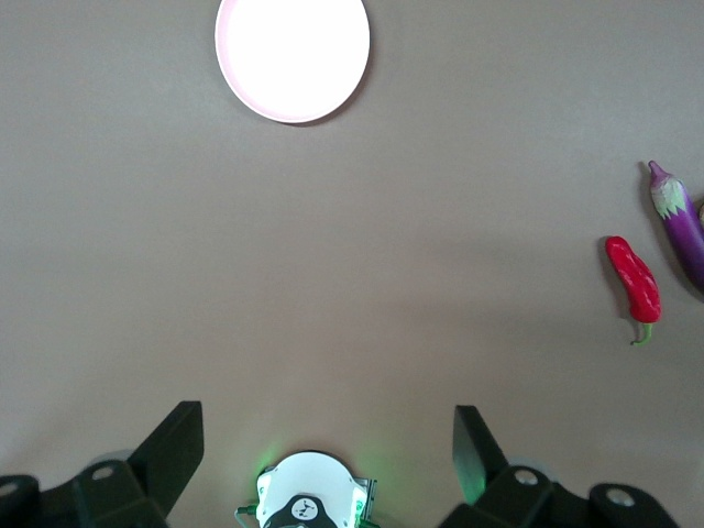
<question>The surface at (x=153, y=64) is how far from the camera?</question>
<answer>576 mm</answer>
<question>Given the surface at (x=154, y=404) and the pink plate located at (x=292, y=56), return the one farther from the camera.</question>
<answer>the surface at (x=154, y=404)</answer>
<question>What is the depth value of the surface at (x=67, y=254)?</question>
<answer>649 mm</answer>
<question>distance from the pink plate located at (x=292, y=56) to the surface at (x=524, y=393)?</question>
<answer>594 mm</answer>
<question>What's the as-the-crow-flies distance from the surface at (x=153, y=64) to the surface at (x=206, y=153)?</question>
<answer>134 mm</answer>
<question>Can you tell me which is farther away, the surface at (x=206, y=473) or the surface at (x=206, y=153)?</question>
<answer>the surface at (x=206, y=473)</answer>
